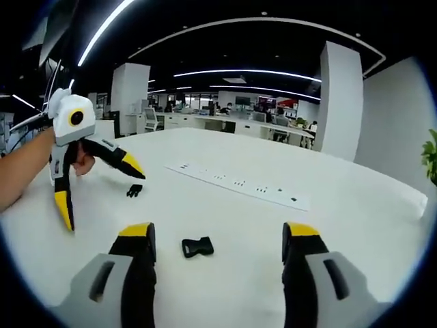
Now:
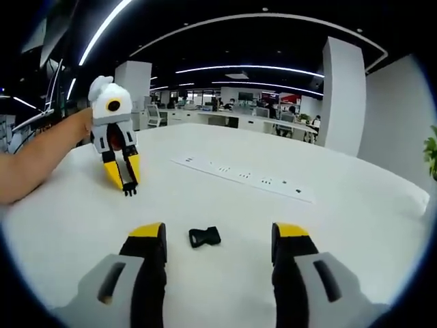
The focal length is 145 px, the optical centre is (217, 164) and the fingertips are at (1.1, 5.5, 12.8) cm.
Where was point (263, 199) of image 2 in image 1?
[258, 208]
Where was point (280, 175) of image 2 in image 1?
[275, 183]
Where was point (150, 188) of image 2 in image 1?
[144, 196]
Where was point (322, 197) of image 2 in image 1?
[318, 205]
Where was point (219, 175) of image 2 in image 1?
[214, 183]
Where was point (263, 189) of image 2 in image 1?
[258, 198]
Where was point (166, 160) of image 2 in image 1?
[161, 167]
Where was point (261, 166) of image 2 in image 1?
[256, 173]
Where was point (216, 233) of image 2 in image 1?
[209, 244]
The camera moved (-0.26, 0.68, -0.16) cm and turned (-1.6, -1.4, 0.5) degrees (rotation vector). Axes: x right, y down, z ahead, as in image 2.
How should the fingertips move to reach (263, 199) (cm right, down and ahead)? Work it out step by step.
In image 1: (258, 208)
Lens distortion: small
Corrected for the turn = (258, 208) rotated by (1.6, 1.4, -0.5) degrees = (262, 204)
Disparity in y = 204 − 199 = 5 px, too small to triangulate
Depth ≈ 19.9 cm
Right of the camera ≈ 6.6 cm
Down from the camera ≈ 5.2 cm
From the fingertips = (right, down, depth) − fingertips = (6.6, 5.2, 19.9) − (1.1, 5.5, 12.8) = (5.5, -0.3, 7.1) cm
Would the fingertips close on that exact spot? no
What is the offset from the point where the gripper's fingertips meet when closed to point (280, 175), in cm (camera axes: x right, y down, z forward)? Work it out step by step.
In image 1: (275, 183)
Lens distortion: small
Corrected for the turn = (275, 183) rotated by (1.6, 1.4, -0.5) degrees = (279, 179)
Disparity in y = 179 − 175 = 4 px, too small to triangulate
Depth ≈ 27.2 cm
Right of the camera ≈ 12.6 cm
Down from the camera ≈ 2.4 cm
From the fingertips = (right, down, depth) − fingertips = (12.6, 2.4, 27.2) − (1.1, 5.5, 12.8) = (11.5, -3.1, 14.4) cm
Would the fingertips close on that exact spot? no
